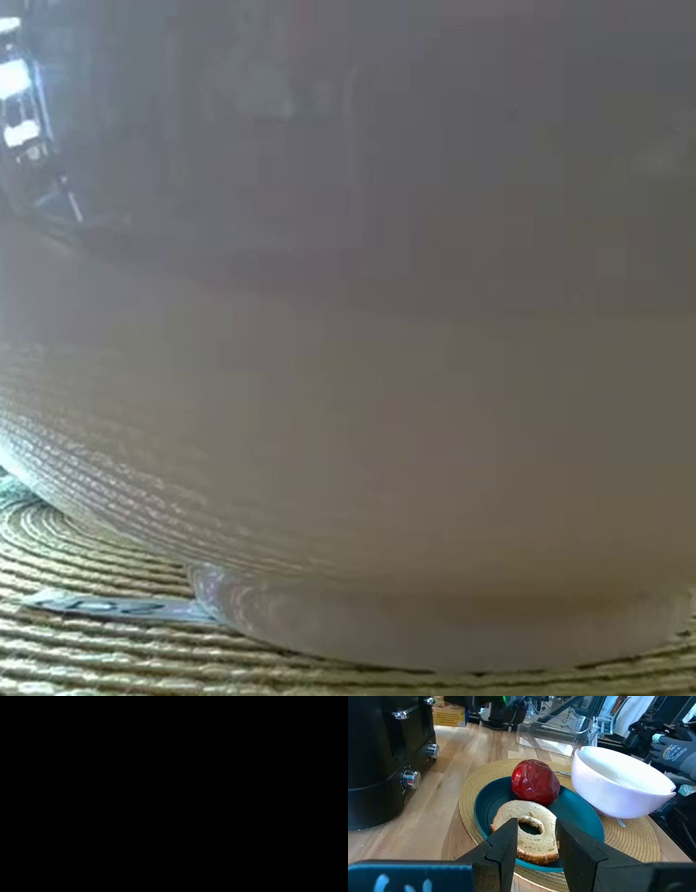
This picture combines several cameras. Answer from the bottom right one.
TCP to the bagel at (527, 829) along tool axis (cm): 13
